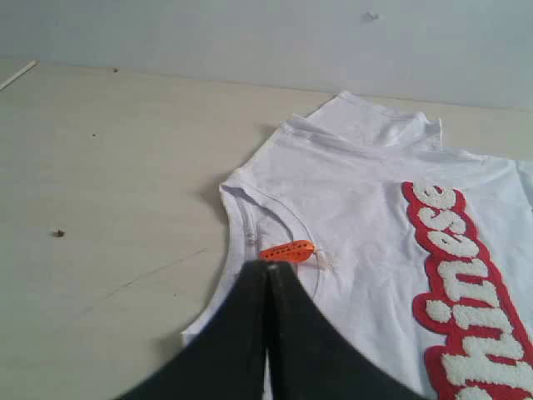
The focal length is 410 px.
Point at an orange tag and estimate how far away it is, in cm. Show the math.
Position in the image: (295, 252)
Edges: (261, 251), (313, 251)
Size in pixels = 313 - 261 = 52 px
Real size ≈ 4.5 cm
Depth = focal length * real size / size in pixels = 410 * 4.5 / 52 = 35.5 cm
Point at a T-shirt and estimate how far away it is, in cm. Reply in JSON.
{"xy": [419, 227], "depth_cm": 41.6}
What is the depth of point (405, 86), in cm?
68.2
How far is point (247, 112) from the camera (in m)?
0.598
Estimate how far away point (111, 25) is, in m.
0.626
